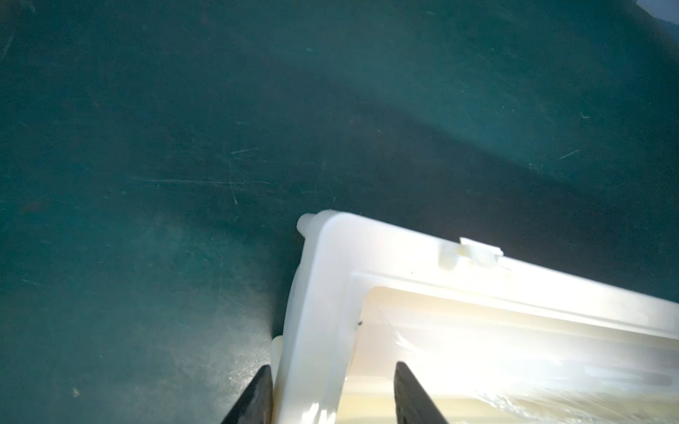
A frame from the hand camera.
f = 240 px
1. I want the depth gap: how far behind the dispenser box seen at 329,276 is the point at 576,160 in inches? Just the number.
5.2
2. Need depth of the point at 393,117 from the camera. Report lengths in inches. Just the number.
6.3
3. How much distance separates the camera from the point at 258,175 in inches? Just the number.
5.5
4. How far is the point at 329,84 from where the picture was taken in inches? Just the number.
5.8
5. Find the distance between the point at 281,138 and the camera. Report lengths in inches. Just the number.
5.6
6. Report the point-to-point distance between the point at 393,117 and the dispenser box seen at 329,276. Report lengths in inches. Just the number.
4.7
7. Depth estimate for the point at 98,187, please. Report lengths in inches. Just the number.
4.7
